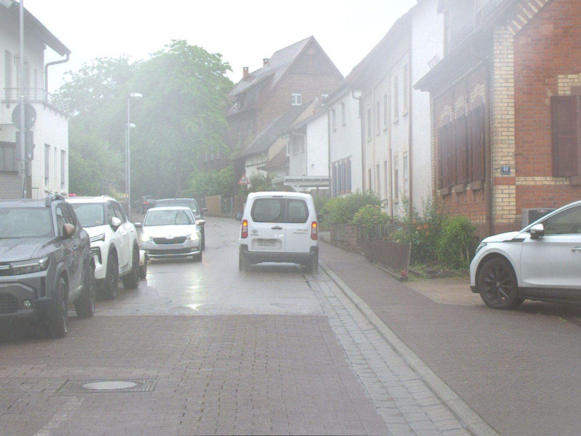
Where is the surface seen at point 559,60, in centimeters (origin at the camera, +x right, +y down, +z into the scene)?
(513, -298, 2384)

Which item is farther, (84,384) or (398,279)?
(398,279)

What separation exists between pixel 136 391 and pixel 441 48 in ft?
90.7

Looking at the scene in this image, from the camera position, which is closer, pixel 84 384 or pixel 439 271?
pixel 84 384

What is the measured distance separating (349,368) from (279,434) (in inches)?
145

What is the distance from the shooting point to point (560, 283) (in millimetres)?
16210

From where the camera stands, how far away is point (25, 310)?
13.4m

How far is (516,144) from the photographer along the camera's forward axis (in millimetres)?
23768

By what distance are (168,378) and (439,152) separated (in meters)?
26.0

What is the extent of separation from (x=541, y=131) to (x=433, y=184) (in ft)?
41.9

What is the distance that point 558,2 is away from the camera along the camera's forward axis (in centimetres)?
2381

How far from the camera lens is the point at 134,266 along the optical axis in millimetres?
21090

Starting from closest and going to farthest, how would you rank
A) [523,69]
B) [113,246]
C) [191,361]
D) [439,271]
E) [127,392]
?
1. [127,392]
2. [191,361]
3. [113,246]
4. [523,69]
5. [439,271]

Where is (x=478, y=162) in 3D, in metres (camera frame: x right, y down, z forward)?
(4.10, -1.21, 27.23)

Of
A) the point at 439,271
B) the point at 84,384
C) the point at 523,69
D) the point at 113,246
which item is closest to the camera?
the point at 84,384

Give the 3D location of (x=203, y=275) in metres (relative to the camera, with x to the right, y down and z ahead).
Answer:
(-1.90, 1.24, 27.10)

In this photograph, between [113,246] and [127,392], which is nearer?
[127,392]

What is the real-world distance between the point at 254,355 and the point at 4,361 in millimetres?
2577

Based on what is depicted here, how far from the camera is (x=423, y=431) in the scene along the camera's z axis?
28.3ft

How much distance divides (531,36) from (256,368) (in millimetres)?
13739

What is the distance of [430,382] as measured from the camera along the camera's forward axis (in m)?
10.9

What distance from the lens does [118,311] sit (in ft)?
59.5

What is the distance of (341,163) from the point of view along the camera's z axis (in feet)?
220
